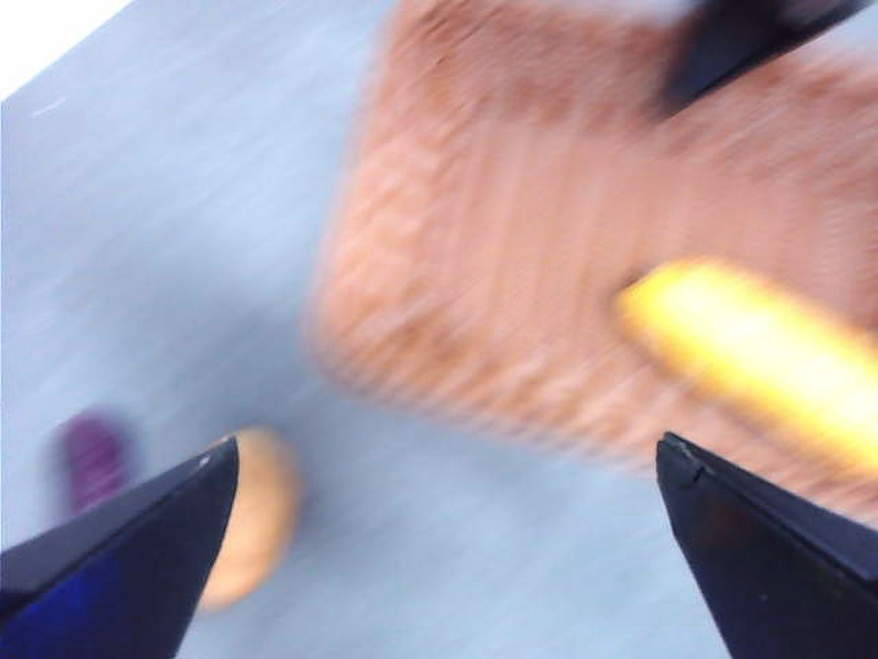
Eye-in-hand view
Determine if the end effector, advanced 10 centimetres along its pointing direction, would still be short of the yellow vegetable located at (755, 346). (Y/N) Y.
Sideways distance, fingertips to the yellow vegetable located at (755, 346) in cm? Spell it out. Right by fifteen centimetres.
